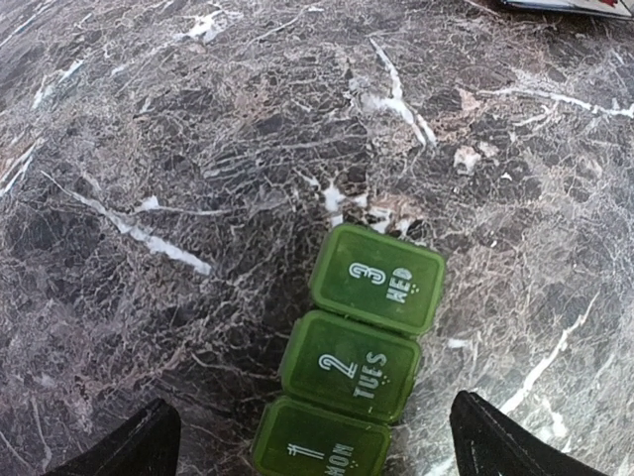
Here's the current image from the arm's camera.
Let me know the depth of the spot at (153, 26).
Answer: 16.6 centimeters.
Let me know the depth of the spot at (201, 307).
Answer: 12.6 centimeters.
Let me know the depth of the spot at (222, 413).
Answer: 11.6 centimeters.
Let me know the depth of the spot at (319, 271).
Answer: 10.6 centimeters.
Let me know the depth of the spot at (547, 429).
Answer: 11.1 centimeters.
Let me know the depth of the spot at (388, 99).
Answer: 15.1 centimeters.
